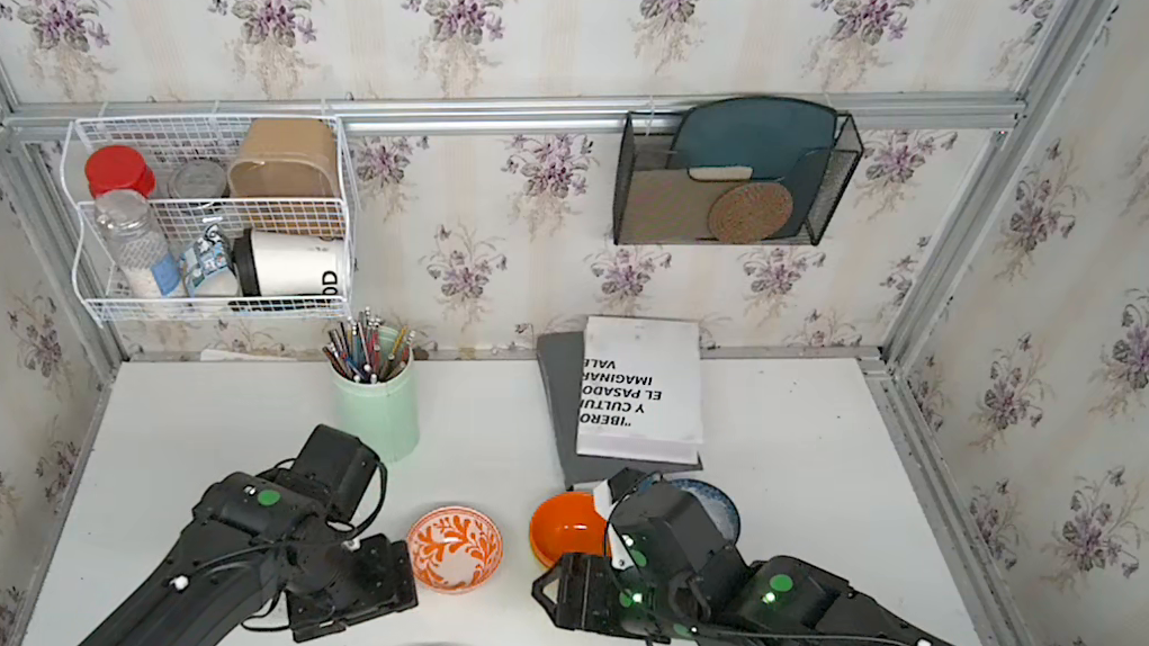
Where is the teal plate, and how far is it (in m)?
(787, 143), 0.972 m
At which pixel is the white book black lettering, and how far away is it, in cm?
(639, 398), 106.8 cm
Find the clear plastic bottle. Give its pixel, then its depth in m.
(131, 233), 0.868 m
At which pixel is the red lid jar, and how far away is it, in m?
(111, 169), 0.930 m
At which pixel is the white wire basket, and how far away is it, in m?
(182, 218), 0.955 m
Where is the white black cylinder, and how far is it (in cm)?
(267, 263), 93.7 cm
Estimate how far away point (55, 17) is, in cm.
89.7
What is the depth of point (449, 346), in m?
1.269
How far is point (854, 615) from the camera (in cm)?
54.0
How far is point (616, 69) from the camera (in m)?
0.957
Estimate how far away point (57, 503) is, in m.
1.105
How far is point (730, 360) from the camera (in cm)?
123.8
